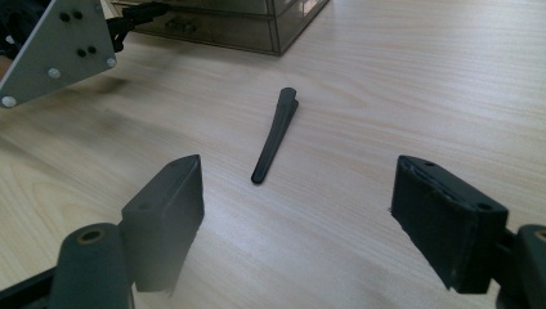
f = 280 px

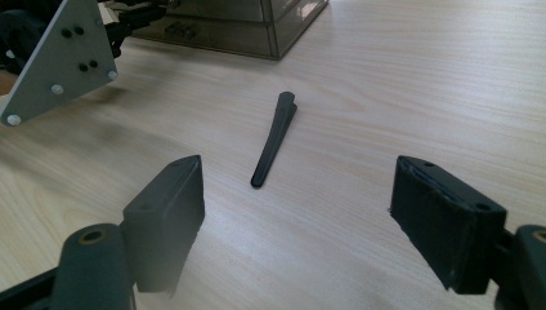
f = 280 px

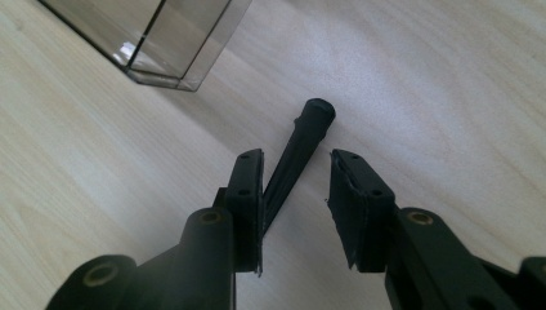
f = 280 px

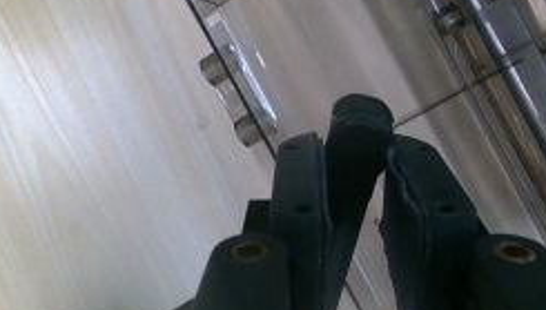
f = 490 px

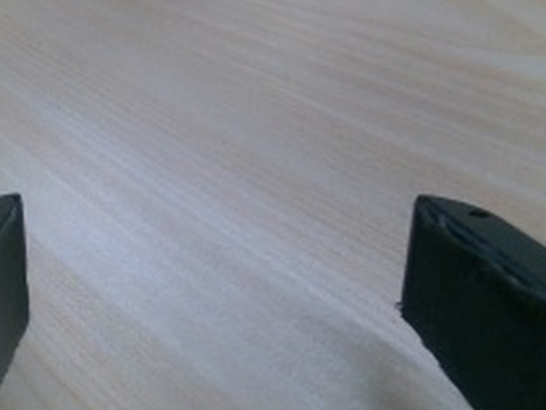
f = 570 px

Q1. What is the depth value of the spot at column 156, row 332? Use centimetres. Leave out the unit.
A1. 13.9

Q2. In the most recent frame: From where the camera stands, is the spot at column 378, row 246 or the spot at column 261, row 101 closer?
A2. spot at column 378, row 246

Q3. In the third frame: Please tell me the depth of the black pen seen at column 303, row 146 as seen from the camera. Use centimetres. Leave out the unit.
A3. 10.0

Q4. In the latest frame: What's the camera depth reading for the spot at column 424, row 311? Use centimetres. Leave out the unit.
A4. 9.9

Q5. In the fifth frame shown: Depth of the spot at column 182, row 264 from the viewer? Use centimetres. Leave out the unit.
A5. 14.8

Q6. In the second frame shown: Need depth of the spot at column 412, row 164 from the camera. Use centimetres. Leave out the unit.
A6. 8.6

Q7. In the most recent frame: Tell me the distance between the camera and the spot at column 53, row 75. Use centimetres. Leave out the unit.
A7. 18.6

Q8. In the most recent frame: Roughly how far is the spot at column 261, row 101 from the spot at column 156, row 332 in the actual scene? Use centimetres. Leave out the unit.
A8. 7.6

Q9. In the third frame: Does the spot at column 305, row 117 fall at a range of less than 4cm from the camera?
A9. no

